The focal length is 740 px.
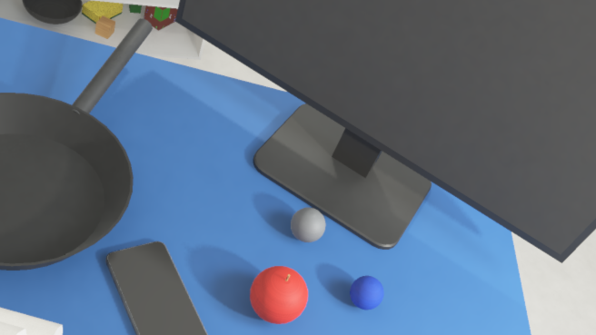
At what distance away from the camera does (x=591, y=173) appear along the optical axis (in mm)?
820

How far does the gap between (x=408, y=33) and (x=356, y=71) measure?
0.295ft

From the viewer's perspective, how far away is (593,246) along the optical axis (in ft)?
7.838

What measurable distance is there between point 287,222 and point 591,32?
41.5 cm

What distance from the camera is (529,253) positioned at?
2278 mm

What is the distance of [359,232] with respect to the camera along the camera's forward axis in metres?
0.935

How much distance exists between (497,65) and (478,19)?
0.056m

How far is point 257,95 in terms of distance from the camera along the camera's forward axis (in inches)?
41.81

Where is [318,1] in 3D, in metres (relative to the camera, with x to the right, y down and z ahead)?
(0.024, -0.194, 0.869)

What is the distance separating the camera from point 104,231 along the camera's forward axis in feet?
2.597

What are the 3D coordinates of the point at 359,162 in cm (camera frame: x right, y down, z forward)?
(8.2, -0.7, 99.1)

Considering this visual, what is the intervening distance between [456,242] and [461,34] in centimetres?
30.8

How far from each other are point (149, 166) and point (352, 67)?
0.906 ft

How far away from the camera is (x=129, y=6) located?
8.086ft

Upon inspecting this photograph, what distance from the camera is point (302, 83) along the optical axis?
3.114 ft

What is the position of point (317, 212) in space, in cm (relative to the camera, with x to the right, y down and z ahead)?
(2.4, 5.5, 89.2)

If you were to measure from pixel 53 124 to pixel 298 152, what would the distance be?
0.311 m

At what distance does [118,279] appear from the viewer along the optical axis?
79.3cm
